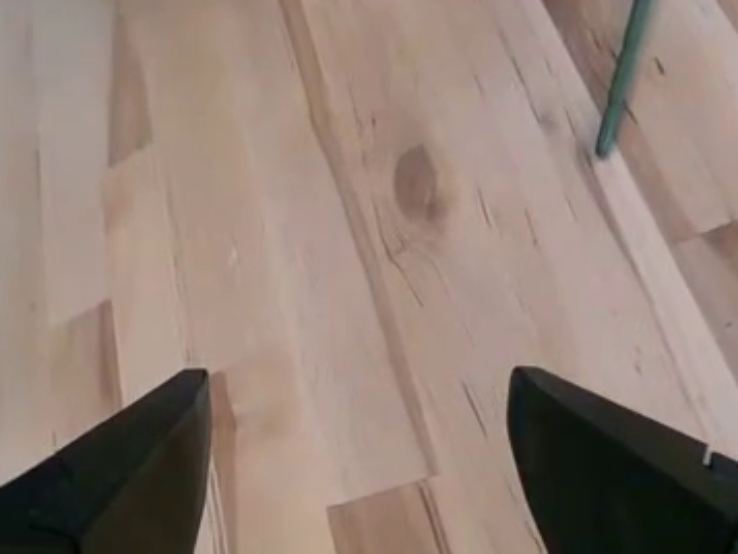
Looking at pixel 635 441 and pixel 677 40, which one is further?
pixel 677 40

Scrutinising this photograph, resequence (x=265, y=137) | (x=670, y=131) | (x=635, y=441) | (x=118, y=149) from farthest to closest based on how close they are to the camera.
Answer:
(x=118, y=149) > (x=265, y=137) > (x=670, y=131) > (x=635, y=441)

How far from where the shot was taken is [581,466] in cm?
8.6

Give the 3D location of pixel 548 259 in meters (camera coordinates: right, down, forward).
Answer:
(0.057, -0.006, 0.223)

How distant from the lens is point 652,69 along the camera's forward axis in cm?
22.5

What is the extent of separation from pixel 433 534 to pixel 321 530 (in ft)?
0.13

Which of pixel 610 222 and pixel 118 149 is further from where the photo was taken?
pixel 118 149

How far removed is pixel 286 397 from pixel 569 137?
0.14 m

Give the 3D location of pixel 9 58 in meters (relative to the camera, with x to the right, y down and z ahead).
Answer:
(-0.229, -0.139, 0.406)

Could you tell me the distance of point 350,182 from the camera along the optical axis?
0.26m

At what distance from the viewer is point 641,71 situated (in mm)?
226

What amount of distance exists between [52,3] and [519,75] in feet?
1.02

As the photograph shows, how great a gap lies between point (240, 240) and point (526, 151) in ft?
0.39

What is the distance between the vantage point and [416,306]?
237 mm

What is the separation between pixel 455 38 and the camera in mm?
261

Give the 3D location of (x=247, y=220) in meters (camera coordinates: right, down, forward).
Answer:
(-0.052, -0.024, 0.282)

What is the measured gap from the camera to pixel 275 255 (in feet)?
0.89

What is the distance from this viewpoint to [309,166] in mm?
275

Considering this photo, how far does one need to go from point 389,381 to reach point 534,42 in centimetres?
13.1

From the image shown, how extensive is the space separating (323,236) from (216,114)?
9.2cm

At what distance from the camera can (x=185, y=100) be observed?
320 mm

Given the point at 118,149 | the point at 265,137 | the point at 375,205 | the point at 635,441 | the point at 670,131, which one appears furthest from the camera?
the point at 118,149
